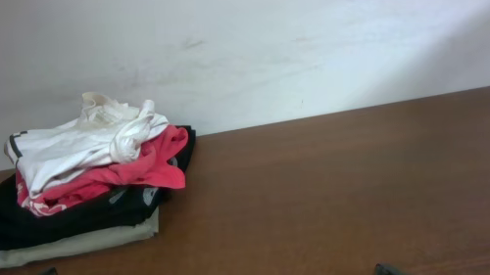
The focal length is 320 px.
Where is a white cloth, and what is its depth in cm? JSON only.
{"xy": [98, 140], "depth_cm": 39.1}
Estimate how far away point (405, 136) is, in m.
0.491
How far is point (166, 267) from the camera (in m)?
0.340
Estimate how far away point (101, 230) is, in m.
0.380
